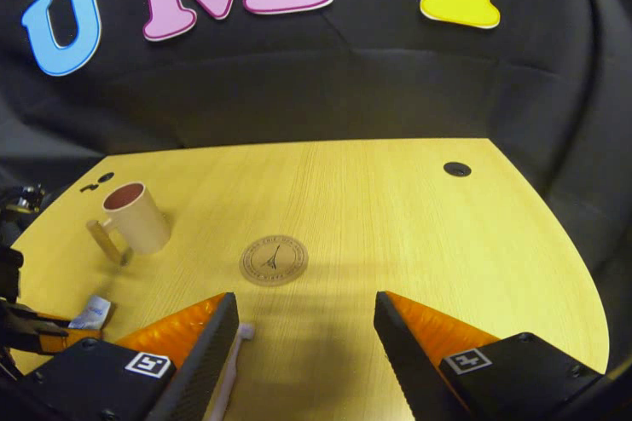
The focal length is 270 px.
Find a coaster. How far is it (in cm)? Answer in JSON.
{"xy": [274, 260], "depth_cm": 33.8}
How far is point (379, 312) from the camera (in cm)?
13.0
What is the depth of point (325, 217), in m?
0.398
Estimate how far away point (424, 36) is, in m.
0.393
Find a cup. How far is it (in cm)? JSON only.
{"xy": [136, 216], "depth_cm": 33.8}
